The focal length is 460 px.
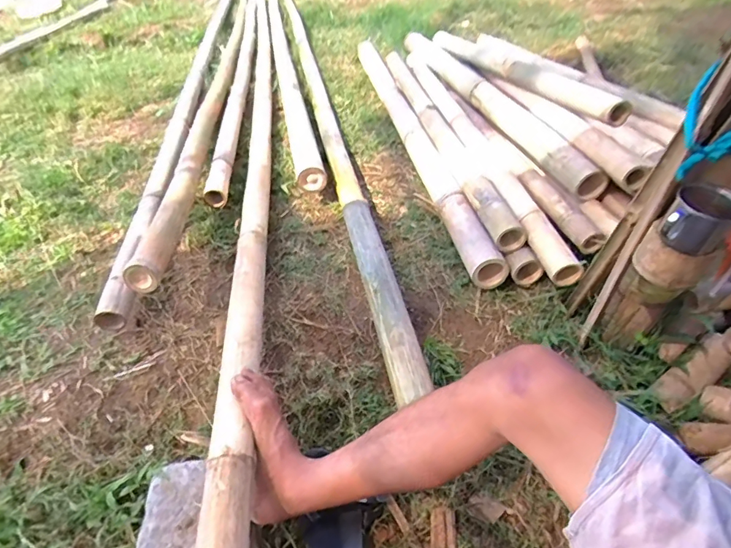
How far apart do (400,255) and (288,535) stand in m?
0.641

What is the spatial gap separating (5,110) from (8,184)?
80.2cm

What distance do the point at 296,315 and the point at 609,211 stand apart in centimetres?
73.7

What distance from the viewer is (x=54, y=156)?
5.573 ft

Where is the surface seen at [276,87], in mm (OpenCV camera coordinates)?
(-387, -814, 2025)

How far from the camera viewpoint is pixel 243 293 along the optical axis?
915mm

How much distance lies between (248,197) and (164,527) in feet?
2.632

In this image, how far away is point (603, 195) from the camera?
1.023 meters

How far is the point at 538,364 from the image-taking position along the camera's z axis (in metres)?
0.533

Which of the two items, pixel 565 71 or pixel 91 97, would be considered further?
pixel 91 97

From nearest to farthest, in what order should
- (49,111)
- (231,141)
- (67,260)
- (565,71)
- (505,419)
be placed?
(505,419)
(67,260)
(231,141)
(565,71)
(49,111)

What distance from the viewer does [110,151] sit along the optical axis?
166.5 cm

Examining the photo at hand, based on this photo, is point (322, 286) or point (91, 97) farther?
point (91, 97)

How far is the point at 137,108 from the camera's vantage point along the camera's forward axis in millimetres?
2049

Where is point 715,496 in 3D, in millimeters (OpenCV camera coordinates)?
(338, 216, 445)

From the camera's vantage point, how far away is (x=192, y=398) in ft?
2.975

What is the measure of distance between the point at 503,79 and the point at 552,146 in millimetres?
393

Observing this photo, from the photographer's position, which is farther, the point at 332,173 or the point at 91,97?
the point at 91,97

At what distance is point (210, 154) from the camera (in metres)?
1.510

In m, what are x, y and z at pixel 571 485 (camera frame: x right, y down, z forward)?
(0.225, 0.231, 0.501)

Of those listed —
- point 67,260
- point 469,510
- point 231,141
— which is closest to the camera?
point 469,510

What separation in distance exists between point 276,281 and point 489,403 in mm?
680

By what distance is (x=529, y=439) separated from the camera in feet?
1.729
